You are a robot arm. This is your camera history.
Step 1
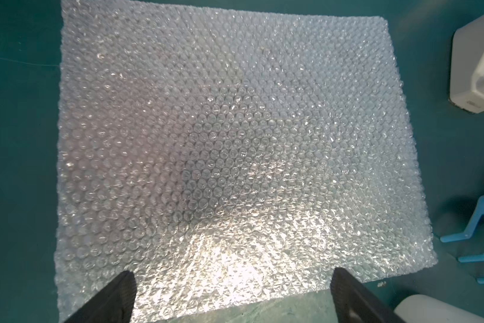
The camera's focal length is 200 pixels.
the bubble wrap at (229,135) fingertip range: 131 mm
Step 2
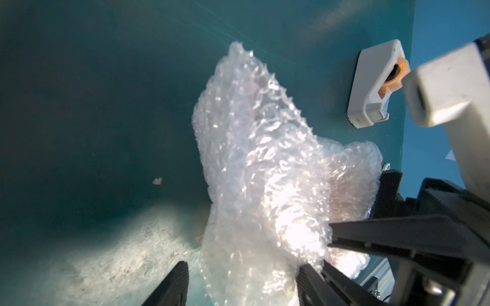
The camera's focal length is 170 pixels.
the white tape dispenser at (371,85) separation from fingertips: 287 mm
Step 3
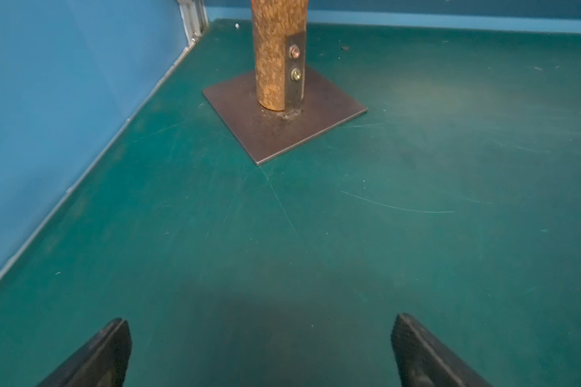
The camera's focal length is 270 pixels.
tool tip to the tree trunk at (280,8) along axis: 194 mm
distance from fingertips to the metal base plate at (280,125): 217 mm
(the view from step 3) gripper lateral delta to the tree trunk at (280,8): right by 16 mm
